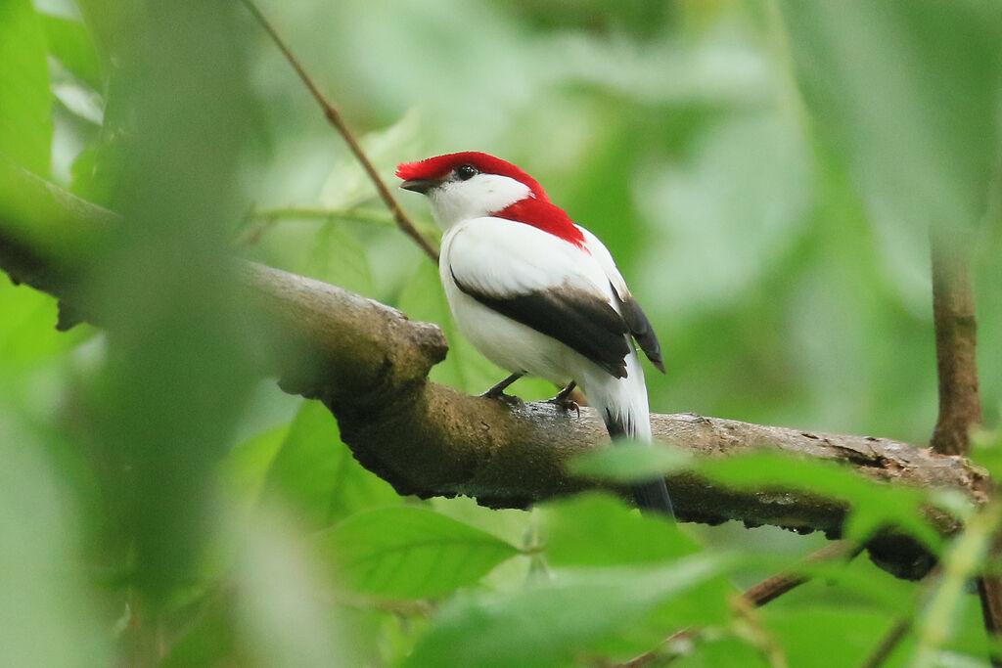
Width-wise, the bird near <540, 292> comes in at fifty-six millimetres.
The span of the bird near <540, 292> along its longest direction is one hundred fifty millimetres.
